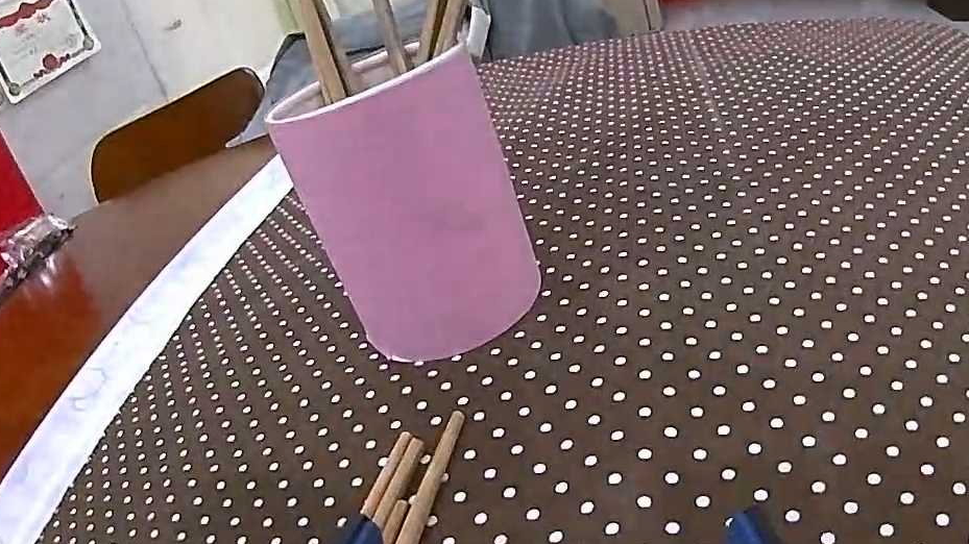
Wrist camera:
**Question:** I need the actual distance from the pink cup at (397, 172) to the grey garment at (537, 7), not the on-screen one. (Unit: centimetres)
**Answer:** 54.4

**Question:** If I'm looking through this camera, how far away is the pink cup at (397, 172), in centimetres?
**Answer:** 20.2

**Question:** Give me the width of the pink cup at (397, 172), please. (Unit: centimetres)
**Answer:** 7.4

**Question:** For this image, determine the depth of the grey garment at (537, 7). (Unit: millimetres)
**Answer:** 639

